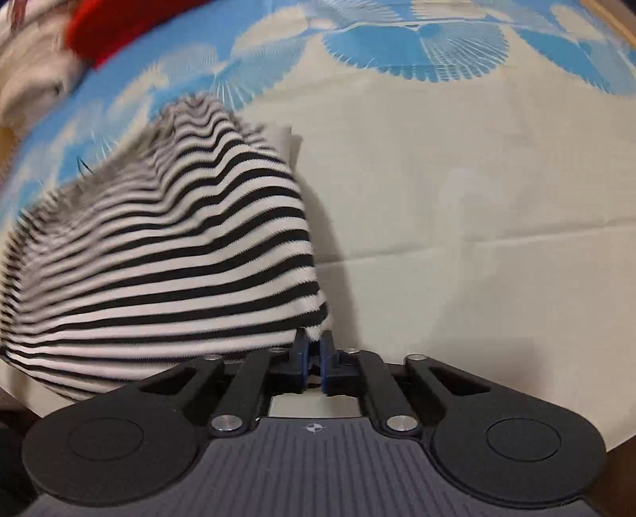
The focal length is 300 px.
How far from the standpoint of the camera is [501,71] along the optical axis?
240 mm

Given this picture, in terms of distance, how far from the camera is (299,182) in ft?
0.84

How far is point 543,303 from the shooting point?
0.17 meters

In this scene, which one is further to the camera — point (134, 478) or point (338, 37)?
point (338, 37)

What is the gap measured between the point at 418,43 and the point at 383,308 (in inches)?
13.00

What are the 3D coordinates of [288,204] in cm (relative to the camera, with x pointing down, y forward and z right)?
(-3.4, 16.1, -1.4)

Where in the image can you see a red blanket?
(119, 28)

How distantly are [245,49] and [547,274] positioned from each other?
48.7 centimetres

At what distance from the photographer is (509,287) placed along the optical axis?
0.602 ft

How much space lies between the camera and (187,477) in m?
0.04

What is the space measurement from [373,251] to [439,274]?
52 millimetres

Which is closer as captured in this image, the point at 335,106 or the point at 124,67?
the point at 335,106

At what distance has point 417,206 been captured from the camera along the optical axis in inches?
8.67

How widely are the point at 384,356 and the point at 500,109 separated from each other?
0.26m

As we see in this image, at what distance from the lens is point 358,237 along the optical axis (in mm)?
225

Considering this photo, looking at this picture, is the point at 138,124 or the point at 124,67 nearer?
the point at 138,124

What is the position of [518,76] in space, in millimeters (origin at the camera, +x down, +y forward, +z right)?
(-221, 232, 238)

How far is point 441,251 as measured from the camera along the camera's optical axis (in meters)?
0.20
